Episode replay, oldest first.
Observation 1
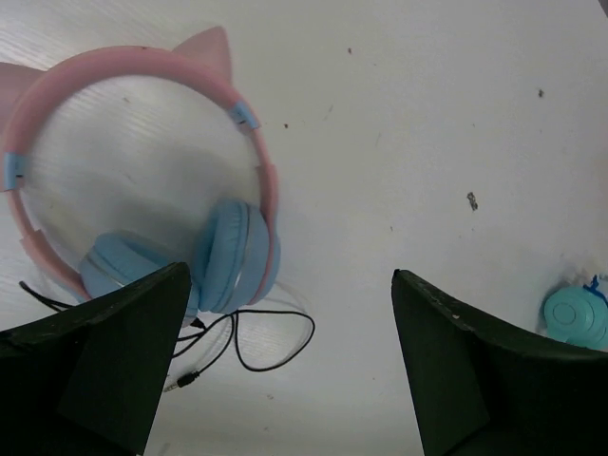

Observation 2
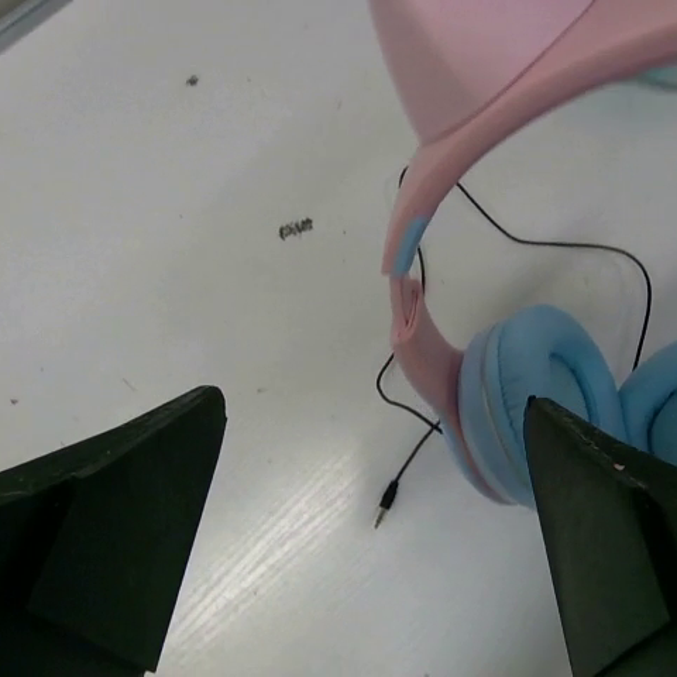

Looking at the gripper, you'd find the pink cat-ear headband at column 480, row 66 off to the right in this shot.
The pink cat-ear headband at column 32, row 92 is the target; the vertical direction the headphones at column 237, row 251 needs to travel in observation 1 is up.
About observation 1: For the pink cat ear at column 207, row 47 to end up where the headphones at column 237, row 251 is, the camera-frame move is 2.7 centimetres right, 15.5 centimetres down and 2.1 centimetres back.
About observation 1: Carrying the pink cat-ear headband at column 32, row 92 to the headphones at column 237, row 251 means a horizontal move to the right in the frame.
